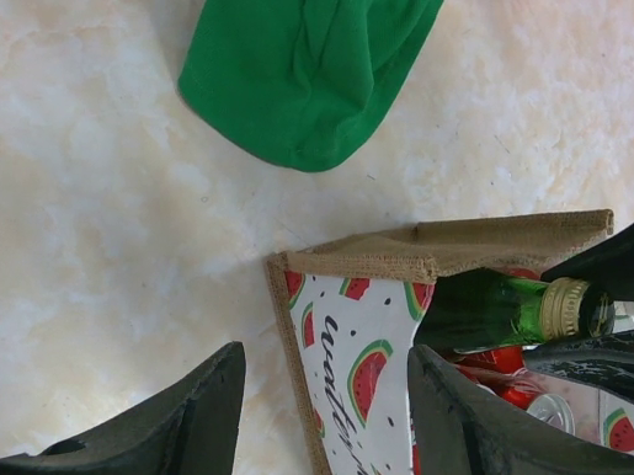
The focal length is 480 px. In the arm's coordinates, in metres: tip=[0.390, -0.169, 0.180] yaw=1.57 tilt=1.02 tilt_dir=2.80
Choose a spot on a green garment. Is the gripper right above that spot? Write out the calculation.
Green garment: at (297, 79)
Going straight down, the gripper lands at: (205, 342)
Gap right in the image ≈ 0.048 m
Gap up in the image ≈ 0.163 m
Image right, in the arm's axes = (cos(yaw), sin(yaw)) = (cos(1.57), sin(1.57)) = (0.001, 1.000)
Image up, in the arm's axes = (-sin(yaw), cos(yaw)) = (-1.000, 0.001)
Move = gap right * image right + gap up * image up = 0.048 * (0.001, 1.000) + 0.163 * (-1.000, 0.001) = (-0.163, 0.048) m
Goal = tip + move = (0.390, -0.169) + (-0.163, 0.048) = (0.227, -0.121) m
Distance to move = sqrt((-0.163)^2 + 0.048^2) = 0.170 m
Lined up (within 0.02 m)? 0.170 >= 0.02, so no
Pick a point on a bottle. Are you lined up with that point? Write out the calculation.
Bottle: at (483, 308)
Going straight down, the gripper lands at: (205, 342)
Gap right in the image ≈ 0.080 m
Gap up in the image ≈ 0.016 m
Image right, in the arm's axes = (cos(yaw), sin(yaw)) = (cos(1.57), sin(1.57)) = (0.001, 1.000)
Image up, in the arm's axes = (-sin(yaw), cos(yaw)) = (-1.000, 0.001)
Move = gap right * image right + gap up * image up = 0.080 * (0.001, 1.000) + 0.016 * (-1.000, 0.001) = (-0.016, 0.080) m
Goal = tip + move = (0.390, -0.169) + (-0.016, 0.080) = (0.374, -0.089) m
Distance to move = sqrt((-0.016)^2 + 0.080^2) = 0.082 m
Lined up (within 0.02 m)? 0.082 >= 0.02, so no
